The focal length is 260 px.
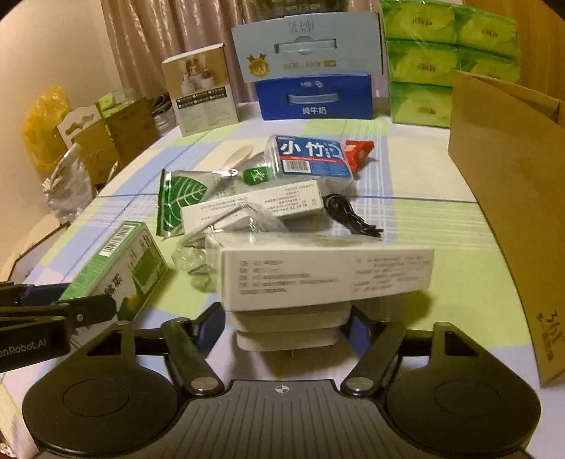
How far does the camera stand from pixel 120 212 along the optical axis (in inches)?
13.28

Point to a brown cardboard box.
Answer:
(509, 197)

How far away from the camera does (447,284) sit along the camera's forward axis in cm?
17.3

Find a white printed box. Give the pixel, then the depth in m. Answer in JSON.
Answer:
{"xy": [326, 275], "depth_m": 0.107}

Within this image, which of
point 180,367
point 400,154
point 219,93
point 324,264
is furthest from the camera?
point 219,93

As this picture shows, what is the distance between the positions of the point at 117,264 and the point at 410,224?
25.4cm

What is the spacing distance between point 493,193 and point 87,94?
215.5 centimetres

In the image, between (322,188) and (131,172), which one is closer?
(322,188)

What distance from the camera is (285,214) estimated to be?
0.742ft

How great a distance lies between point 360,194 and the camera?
0.901 ft

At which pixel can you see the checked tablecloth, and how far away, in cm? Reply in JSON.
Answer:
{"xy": [441, 282], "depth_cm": 17.6}

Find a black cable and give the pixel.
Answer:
[349, 215]

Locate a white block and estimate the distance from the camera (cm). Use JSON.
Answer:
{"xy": [288, 323], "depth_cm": 11.0}

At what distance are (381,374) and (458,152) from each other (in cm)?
33.5

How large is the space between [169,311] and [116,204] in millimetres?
266

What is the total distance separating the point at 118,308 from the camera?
0.560ft

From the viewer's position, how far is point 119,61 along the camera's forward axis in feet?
4.131

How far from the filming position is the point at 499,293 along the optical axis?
15.4 centimetres

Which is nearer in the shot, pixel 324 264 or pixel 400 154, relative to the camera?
pixel 324 264

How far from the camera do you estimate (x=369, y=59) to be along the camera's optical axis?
362 millimetres

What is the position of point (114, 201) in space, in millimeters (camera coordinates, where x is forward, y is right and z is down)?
(368, -274, -70)

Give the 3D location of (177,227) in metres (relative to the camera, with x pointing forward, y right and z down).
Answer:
(0.270, -0.112, -0.018)
